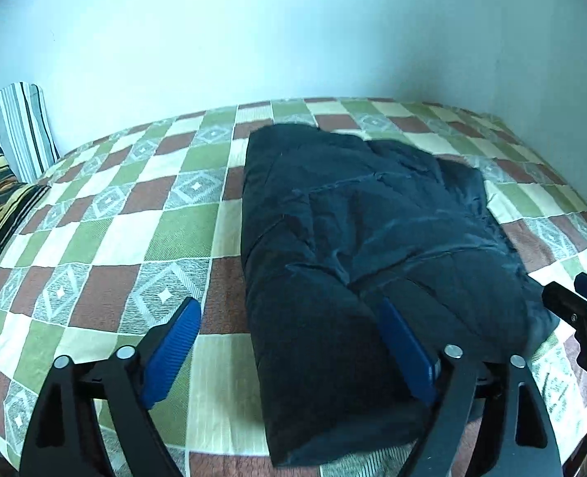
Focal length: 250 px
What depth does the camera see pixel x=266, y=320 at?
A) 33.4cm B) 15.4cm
B
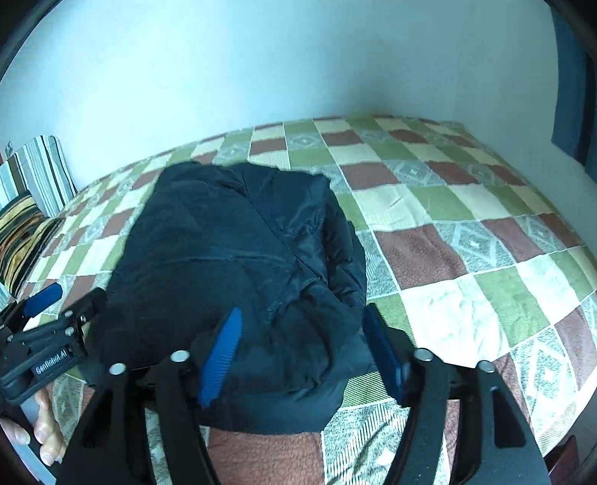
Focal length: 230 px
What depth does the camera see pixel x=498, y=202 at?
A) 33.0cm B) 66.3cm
A
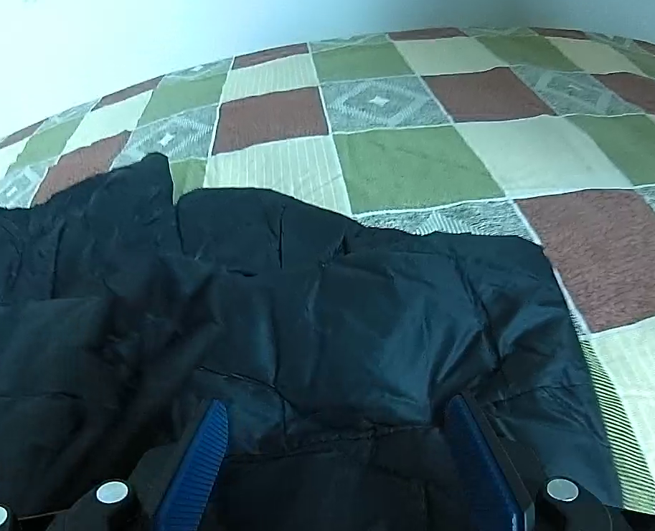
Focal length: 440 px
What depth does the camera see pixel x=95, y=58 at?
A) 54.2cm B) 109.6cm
A
